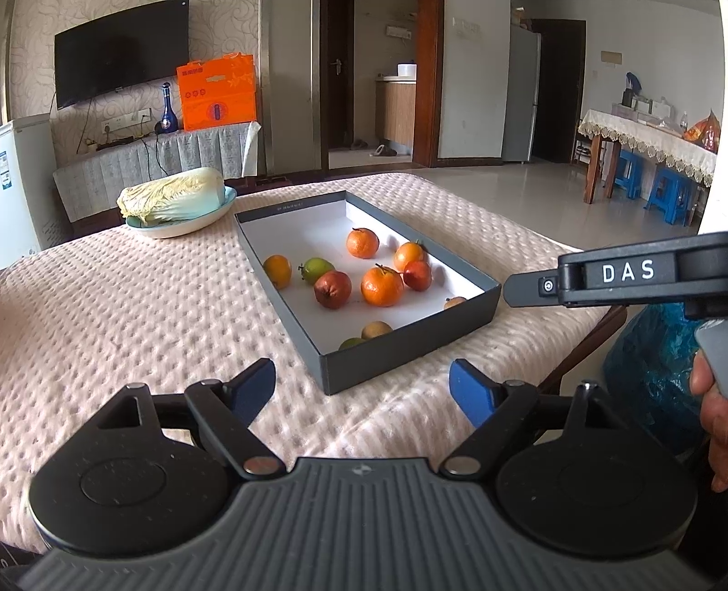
Q: Can you tell whether the red apple at (332, 290) is broader than 2 cm?
1) No
2) Yes
A: 2)
Q: What is the distance between the green fruit at (314, 267) and the cabbage at (190, 193), measured point to point?
1) 28.8 cm
2) 56.3 cm
A: 1)
Q: How far into the scene is the green fruit at (314, 267), counting from the camera?
1) 4.7 cm
2) 9.0 cm
3) 34.2 cm
4) 17.6 cm
A: 3)
Q: Range to the plate at (175, 228)?
1) 26.7 cm
2) 44.5 cm
A: 2)
